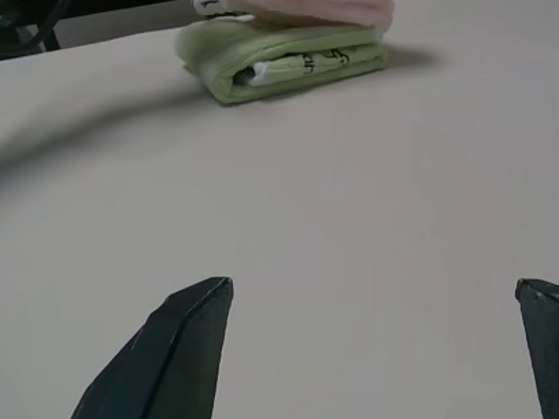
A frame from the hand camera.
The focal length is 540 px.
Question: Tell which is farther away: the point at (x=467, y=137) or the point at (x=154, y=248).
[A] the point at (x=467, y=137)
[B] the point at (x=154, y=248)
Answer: A

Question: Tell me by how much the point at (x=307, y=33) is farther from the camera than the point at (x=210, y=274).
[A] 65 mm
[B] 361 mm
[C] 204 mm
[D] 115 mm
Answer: C

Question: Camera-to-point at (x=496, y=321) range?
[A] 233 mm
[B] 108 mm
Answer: A

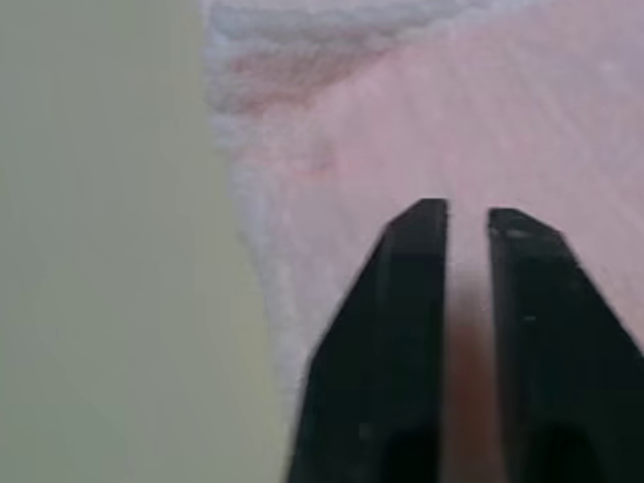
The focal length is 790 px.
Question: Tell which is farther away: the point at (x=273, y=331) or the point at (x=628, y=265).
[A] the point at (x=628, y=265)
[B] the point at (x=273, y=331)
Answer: B

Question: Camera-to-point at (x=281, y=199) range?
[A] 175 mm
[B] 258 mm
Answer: A

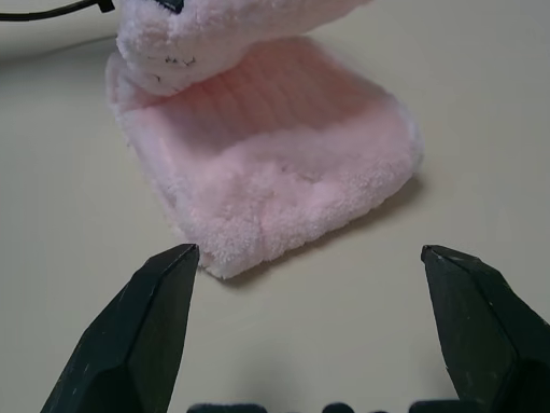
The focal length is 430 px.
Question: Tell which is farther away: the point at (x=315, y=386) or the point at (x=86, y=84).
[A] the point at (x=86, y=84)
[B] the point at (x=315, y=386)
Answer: A

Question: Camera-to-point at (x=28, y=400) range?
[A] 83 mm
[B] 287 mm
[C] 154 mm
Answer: C

